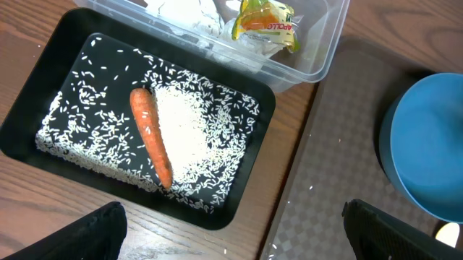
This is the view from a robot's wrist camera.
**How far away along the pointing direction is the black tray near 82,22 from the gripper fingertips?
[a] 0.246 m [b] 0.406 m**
[a]

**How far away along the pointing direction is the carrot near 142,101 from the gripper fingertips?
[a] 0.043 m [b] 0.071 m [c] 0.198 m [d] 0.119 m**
[c]

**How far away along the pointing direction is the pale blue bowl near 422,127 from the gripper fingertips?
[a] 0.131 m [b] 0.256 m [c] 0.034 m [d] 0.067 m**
[b]

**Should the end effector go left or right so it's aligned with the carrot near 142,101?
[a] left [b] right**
[a]

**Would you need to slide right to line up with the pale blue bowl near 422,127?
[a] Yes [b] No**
[a]

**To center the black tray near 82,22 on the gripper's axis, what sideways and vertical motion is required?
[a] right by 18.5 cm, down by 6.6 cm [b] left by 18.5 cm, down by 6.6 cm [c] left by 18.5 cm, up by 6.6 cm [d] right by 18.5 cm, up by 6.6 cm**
[c]

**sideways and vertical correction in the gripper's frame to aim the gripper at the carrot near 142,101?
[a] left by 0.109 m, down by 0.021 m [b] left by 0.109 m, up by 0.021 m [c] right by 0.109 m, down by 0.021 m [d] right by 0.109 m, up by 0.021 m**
[a]

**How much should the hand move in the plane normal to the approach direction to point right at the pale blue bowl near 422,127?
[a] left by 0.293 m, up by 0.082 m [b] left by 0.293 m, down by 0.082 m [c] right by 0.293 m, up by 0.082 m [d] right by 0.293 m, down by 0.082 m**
[d]

